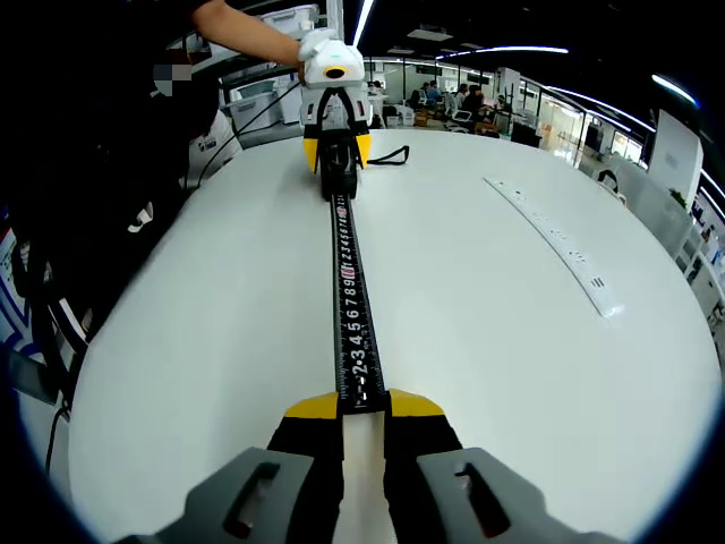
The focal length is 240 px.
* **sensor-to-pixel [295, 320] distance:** 164 mm
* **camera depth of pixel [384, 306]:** 171 mm
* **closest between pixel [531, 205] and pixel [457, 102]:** pixel [531, 205]
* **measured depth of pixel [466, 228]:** 239 mm
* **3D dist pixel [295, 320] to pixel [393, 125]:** 4895 mm
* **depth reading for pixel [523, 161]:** 476 mm
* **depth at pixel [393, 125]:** 3956 mm
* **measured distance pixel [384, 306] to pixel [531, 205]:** 293 mm
